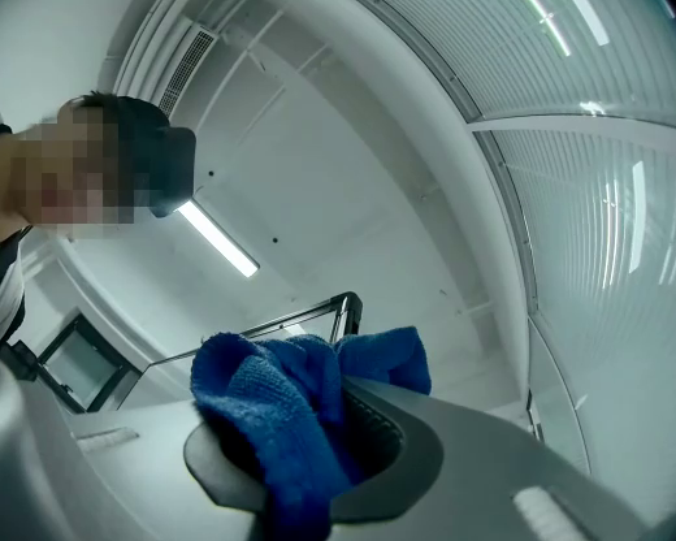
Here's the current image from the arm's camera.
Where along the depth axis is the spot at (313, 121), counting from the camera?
4.5 feet

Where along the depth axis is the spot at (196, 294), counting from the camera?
7.2 feet

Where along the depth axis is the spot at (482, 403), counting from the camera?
5.8 feet

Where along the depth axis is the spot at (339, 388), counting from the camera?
0.3 feet

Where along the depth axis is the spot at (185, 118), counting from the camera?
4.2 feet

